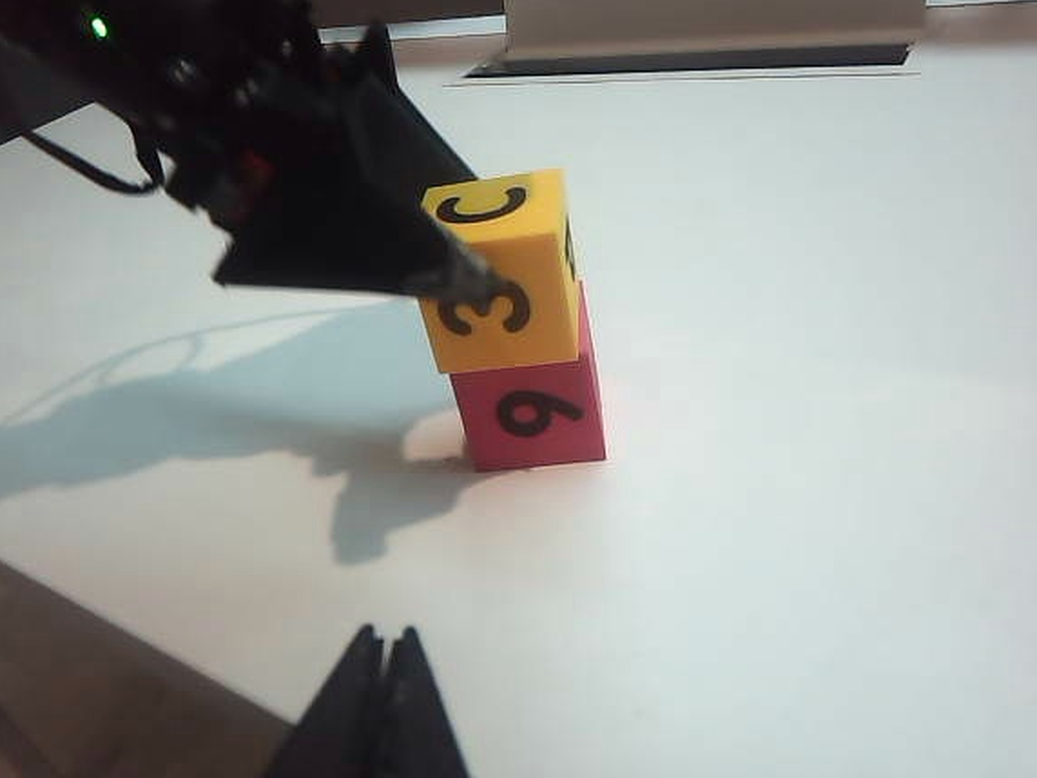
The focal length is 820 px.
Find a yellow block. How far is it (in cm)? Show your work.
Pixel: (512, 216)
Edge pixels: (485, 181), (507, 366)
Apparent span = √((507 - 485)² + (366 - 181)²) = 186 px
Real span ≈ 6.6 cm
Distance = focal length · real span / apparent span = 820 · 6.6 / 186 = 29.1 cm
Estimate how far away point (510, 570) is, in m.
0.277
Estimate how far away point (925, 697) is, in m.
0.214
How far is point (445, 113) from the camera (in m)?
0.695
